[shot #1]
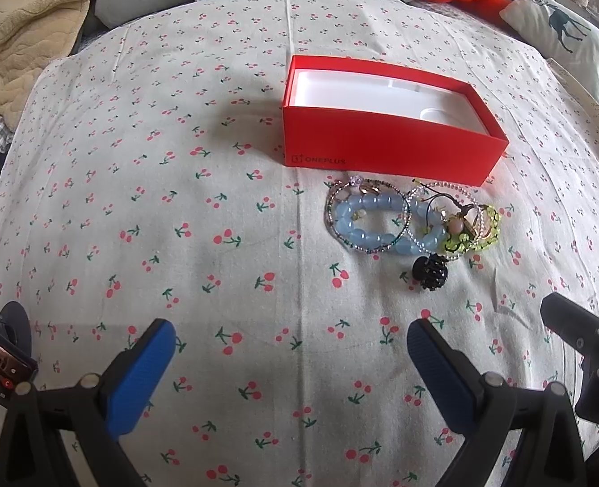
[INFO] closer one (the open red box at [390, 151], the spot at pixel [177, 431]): the spot at pixel [177, 431]
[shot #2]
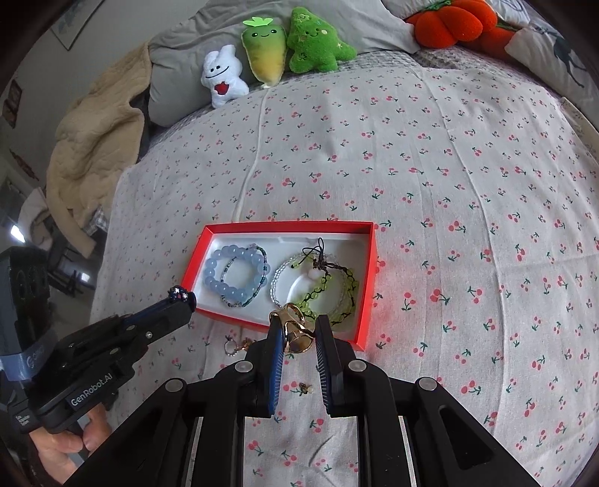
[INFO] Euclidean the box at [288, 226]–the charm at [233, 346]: 136 millimeters
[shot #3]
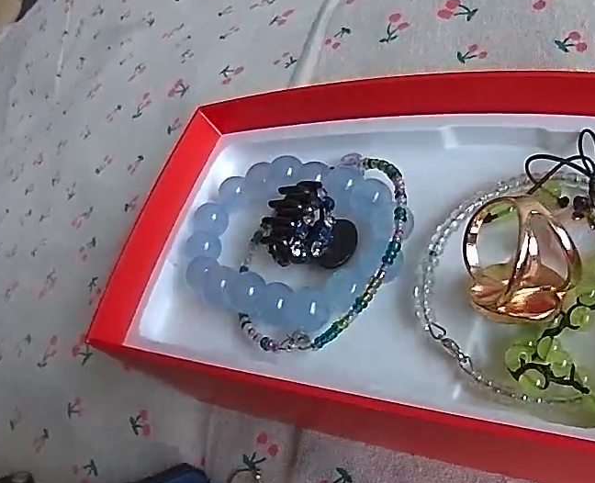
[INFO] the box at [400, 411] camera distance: 100 millimeters
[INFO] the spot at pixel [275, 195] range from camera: 178 millimeters
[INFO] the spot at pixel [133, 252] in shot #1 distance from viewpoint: 171 millimeters
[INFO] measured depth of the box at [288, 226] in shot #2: 200 millimeters
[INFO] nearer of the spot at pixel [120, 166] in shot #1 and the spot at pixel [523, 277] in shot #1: the spot at pixel [523, 277] in shot #1
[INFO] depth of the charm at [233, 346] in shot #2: 224 millimeters
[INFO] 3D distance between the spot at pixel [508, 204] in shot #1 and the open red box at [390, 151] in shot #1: 125 millimeters
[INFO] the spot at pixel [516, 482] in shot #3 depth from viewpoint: 129 millimeters
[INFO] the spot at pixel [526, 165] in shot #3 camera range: 133 millimeters
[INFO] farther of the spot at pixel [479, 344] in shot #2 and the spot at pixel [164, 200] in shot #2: the spot at pixel [164, 200] in shot #2
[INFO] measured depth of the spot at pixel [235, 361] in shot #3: 151 millimeters
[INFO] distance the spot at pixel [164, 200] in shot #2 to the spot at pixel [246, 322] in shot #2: 366 millimeters
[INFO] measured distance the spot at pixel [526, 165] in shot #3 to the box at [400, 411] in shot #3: 72 millimeters
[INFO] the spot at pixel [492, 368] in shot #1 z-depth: 130 millimeters
